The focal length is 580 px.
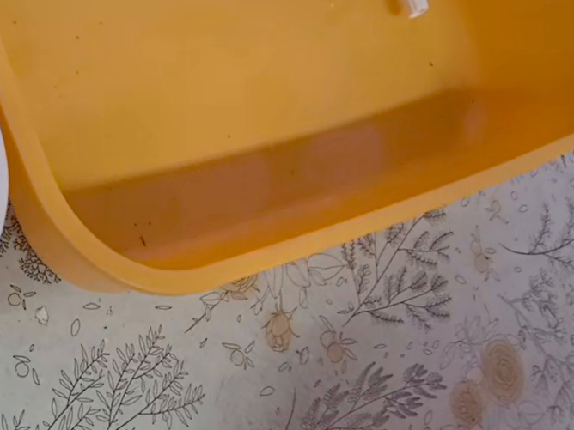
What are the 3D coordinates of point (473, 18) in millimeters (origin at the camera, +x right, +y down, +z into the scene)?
(103, -107, 430)

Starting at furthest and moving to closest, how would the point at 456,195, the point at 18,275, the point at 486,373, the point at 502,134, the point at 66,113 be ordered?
the point at 502,134
the point at 486,373
the point at 456,195
the point at 66,113
the point at 18,275

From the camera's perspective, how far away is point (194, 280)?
0.639 feet

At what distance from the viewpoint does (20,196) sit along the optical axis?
0.598 ft

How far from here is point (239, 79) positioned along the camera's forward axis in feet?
1.054

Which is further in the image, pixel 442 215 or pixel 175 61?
pixel 442 215

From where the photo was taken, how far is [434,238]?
15.12 inches

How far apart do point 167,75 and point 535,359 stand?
0.934 feet

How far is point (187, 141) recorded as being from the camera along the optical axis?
29.2 cm

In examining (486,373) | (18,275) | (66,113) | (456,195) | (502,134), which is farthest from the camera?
(502,134)

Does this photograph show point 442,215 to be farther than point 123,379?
Yes

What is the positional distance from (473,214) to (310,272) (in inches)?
5.38

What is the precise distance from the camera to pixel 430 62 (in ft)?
1.375

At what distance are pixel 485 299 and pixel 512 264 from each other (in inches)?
1.42

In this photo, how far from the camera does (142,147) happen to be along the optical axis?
0.275m

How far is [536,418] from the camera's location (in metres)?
0.401

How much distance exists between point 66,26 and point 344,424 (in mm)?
229

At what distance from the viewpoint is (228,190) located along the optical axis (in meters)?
0.299

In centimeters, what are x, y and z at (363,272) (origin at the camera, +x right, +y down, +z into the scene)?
(3.8, 3.2, 34.2)

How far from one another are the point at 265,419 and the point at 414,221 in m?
0.152

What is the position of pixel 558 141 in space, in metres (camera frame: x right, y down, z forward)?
(0.124, -0.029, 0.345)

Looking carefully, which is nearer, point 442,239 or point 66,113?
point 66,113
